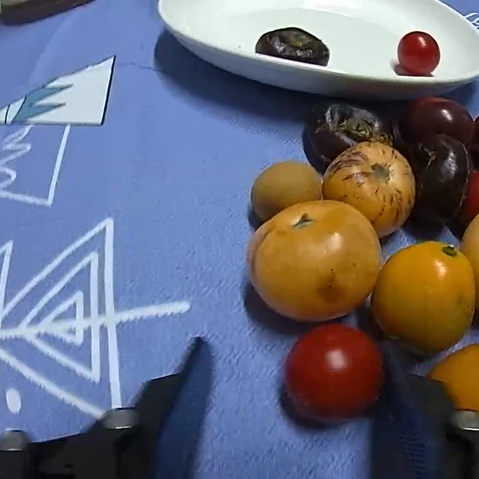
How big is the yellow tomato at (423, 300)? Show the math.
Actual size ~ 3.5 cm
Opposite edges: (408, 345), (444, 243)
Apparent size = sqrt((444 - 408)**2 + (345 - 243)**2) = 108 px
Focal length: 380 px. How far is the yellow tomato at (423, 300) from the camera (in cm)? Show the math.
Depth = focal length * actual size / apparent size = 380 * 3.5 / 108 = 12.3 cm
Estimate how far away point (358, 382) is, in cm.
10.3
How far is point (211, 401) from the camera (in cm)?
11.7
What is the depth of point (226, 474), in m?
0.10
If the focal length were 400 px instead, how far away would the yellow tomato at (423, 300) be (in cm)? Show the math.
Depth = focal length * actual size / apparent size = 400 * 3.5 / 108 = 13.0 cm
